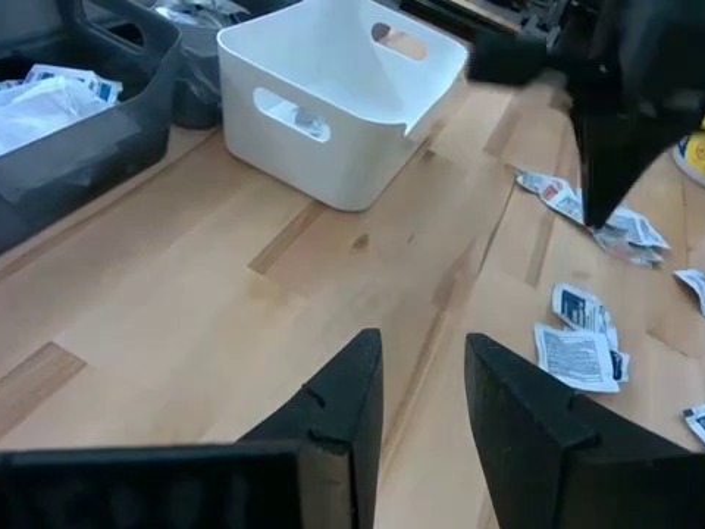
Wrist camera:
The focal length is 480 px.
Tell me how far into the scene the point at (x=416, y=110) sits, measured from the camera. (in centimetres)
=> It's about 48.8 cm away.
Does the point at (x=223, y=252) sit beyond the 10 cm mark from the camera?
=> yes
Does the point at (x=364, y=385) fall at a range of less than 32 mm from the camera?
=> no
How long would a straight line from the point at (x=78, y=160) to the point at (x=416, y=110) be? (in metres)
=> About 0.315 m apart.
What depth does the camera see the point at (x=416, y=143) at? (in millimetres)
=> Somewhere near 415 mm.
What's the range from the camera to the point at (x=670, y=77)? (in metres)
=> Roughly 0.187 m.
